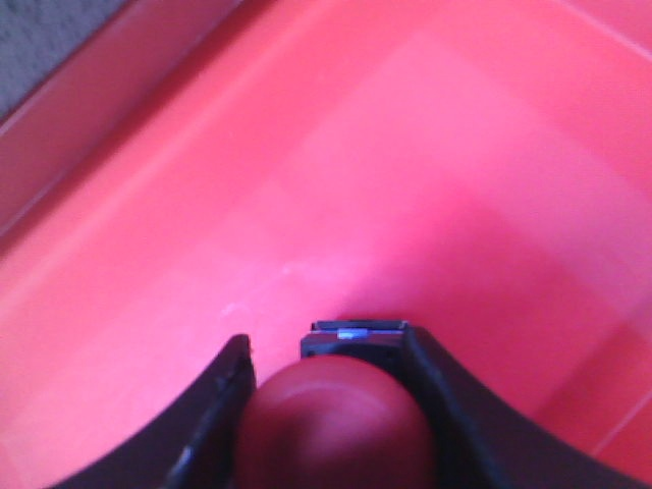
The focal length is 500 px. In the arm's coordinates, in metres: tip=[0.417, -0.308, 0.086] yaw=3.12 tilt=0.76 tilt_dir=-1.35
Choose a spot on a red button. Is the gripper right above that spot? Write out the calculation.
Red button: at (341, 424)
Where the gripper would land: (335, 370)
Offset right in the picture ≈ 0.007 m
Offset up in the picture ≈ -0.012 m
Picture right, in the arm's axes = (cos(yaw), sin(yaw)) = (cos(3.12), sin(3.12)) = (-1.000, 0.022)
Picture up, in the arm's axes = (-sin(yaw), cos(yaw)) = (-0.022, -1.000)
Move = offset right × picture right + offset up × picture up = 0.007 × (-1.000, 0.022) + (-0.012) × (-0.022, -1.000) = (-0.007, 0.012) m
New position = tip + move = (0.417, -0.308) + (-0.007, 0.012) = (0.410, -0.296) m
Distance to move = √((-0.007)² + 0.012²) = 0.014 m
Lined up (within 0.02 m)? 0.014 < 0.02, so yes
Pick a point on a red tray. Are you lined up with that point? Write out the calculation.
Red tray: at (408, 153)
Where the gripper would land: (335, 370)
Offset right in the picture ≈ 0.019 m
Offset up in the picture ≈ 0.083 m
Picture right, in the arm's axes = (cos(yaw), sin(yaw)) = (cos(3.12), sin(3.12)) = (-1.000, 0.022)
Picture up, in the arm's axes = (-sin(yaw), cos(yaw)) = (-0.022, -1.000)
Move = offset right × picture right + offset up × picture up = 0.019 × (-1.000, 0.022) + 0.083 × (-0.022, -1.000) = (-0.021, -0.083) m
New position = tip + move = (0.417, -0.308) + (-0.021, -0.083) = (0.396, -0.391) m
Distance to move = √((-0.021)² + (-0.083)²) = 0.086 m
Lined up (within 0.02 m)? 0.086 ≥ 0.02, so no
